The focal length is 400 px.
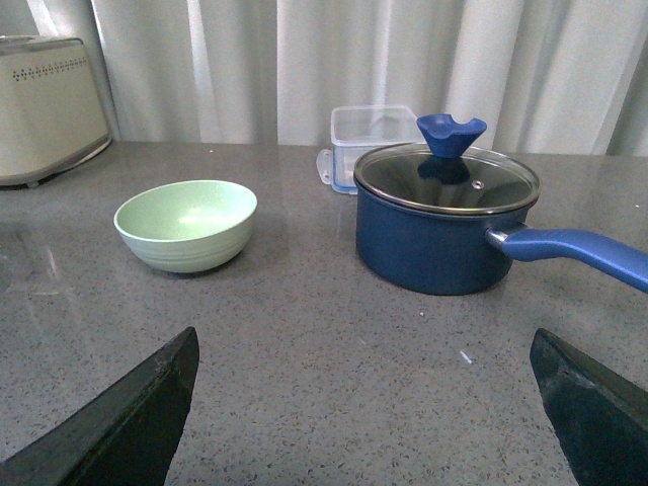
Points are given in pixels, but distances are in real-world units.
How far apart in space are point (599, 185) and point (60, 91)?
32.94 inches

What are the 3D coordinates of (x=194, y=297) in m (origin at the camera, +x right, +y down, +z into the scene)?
(-0.118, 0.045, 0.366)

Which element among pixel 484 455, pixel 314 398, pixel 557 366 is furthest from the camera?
pixel 314 398

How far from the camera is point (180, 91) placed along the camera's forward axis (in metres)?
0.743

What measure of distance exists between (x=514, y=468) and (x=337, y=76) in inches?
25.37

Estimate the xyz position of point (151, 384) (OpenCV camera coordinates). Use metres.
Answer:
(-0.033, 0.026, 0.077)

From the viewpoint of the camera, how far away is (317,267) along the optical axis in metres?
0.407

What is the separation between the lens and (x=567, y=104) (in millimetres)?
683

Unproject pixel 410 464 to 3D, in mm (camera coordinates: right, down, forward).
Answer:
(50, 127, 234)

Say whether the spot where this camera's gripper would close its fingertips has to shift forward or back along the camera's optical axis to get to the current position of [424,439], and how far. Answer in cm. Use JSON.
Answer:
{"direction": "forward", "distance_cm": 14.7}

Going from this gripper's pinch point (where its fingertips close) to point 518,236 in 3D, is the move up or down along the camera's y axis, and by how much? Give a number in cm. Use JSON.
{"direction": "up", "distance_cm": 3.1}

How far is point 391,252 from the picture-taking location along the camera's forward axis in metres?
0.365

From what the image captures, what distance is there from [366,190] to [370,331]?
0.403 feet

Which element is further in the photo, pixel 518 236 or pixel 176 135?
pixel 176 135

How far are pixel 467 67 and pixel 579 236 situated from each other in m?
0.483

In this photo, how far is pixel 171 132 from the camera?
785 millimetres

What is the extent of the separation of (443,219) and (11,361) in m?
0.349

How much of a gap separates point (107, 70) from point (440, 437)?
31.03 inches

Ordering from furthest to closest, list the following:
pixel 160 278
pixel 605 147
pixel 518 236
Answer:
pixel 605 147 → pixel 160 278 → pixel 518 236

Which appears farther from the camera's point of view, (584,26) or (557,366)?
(584,26)

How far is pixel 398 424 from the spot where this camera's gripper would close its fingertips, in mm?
184

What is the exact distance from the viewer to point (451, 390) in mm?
279

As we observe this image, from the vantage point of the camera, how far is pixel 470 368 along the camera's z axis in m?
0.296

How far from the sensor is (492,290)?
376mm

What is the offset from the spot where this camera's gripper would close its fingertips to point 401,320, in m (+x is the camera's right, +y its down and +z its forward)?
(0.057, 0.039, 0.240)

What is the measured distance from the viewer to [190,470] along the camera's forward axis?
231mm

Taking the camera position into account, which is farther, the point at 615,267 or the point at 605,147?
the point at 605,147
